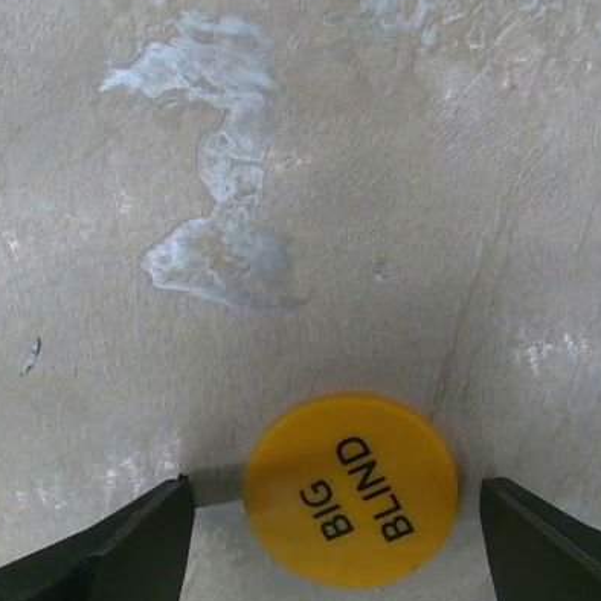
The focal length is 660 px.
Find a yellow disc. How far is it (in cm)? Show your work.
Pixel: (351, 470)
Edge pixels: (244, 490), (458, 490)
Apparent size = 458 - 244 = 214 px
Physical size ≈ 4.8 cm
Depth = focal length × physical size / apparent size = 660 × 4.8 / 214 = 14.8 cm
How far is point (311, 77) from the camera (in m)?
0.13
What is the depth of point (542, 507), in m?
0.12
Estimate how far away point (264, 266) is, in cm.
13.9
